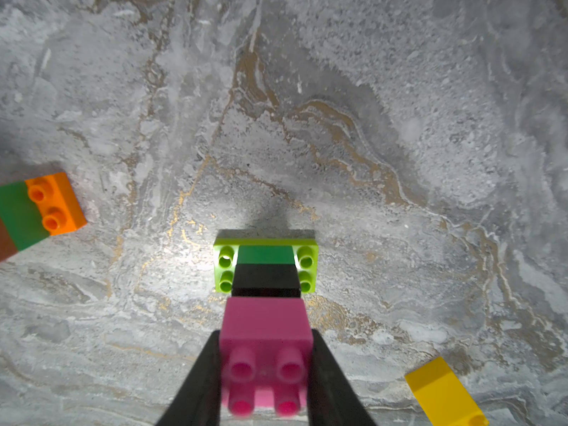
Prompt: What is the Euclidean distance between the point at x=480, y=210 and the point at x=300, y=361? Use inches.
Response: About 5.9 in.

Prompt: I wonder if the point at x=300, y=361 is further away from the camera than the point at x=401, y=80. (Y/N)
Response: N.

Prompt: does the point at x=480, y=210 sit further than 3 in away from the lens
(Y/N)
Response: Y.

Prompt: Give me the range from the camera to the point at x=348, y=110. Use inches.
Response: About 5.2 in.

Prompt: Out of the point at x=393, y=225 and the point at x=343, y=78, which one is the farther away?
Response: The point at x=393, y=225.

